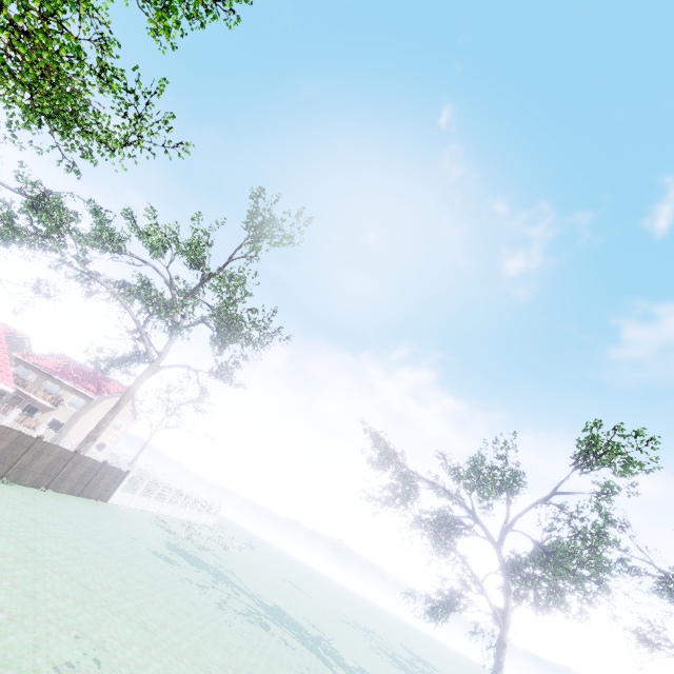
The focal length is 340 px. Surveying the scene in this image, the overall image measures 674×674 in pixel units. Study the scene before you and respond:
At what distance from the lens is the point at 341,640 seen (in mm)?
25203

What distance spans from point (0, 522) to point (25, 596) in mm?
5474

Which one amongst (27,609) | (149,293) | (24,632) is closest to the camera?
(24,632)

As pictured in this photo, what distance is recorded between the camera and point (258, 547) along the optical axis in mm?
55781

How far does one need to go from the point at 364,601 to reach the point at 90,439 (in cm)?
6010

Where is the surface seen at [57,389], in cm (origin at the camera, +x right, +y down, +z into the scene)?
(-3420, 638, 4122)

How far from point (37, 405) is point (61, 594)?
40.2 metres

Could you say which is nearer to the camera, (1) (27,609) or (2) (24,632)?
(2) (24,632)

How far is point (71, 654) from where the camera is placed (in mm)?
8094

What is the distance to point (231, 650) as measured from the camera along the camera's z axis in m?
13.0

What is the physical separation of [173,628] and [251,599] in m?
11.2

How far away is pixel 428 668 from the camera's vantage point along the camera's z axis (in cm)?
3359

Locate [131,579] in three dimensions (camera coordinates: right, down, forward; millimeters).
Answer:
(-8739, 10304, 14305)

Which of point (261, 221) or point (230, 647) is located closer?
point (230, 647)

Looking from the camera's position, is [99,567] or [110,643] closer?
[110,643]

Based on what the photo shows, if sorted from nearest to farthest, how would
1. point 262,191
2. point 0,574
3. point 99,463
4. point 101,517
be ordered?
1. point 0,574
2. point 101,517
3. point 99,463
4. point 262,191

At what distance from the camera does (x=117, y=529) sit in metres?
20.5

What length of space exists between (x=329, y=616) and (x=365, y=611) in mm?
25641

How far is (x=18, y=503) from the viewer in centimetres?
1571

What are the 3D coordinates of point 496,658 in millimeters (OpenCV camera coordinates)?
(6761, 13634, 14281)

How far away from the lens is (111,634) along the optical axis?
976 cm

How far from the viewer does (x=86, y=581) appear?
12031 mm

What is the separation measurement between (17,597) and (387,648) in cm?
3494
